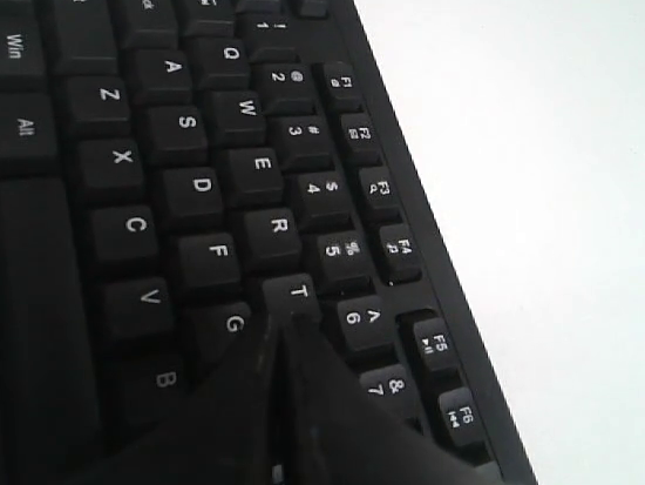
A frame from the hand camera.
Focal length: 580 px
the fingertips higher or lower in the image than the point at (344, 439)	Higher
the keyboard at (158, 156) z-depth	150 millimetres
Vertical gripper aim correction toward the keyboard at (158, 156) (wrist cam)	Up
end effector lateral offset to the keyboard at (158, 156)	30 millimetres to the left
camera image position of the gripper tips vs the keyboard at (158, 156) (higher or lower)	Lower
